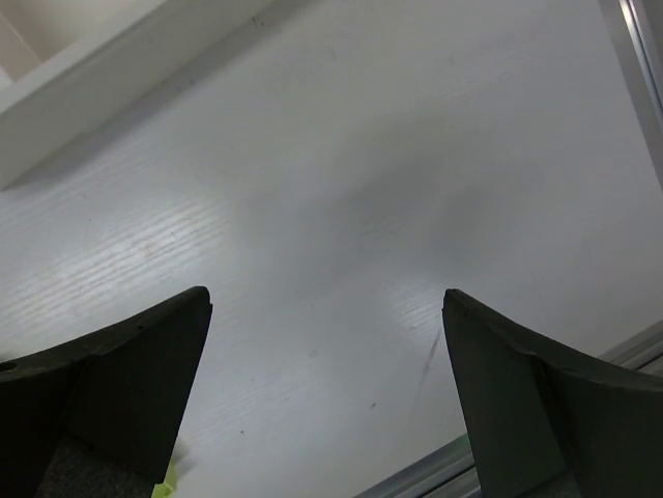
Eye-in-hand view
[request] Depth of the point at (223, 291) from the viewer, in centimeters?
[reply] 27.5 cm
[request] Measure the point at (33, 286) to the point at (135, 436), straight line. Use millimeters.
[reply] 216 mm
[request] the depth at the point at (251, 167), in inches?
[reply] 10.6 in
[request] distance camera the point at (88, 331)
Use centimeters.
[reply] 26.5 cm
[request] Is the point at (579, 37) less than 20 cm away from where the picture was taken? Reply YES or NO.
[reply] NO
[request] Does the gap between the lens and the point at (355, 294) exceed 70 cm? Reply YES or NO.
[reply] NO
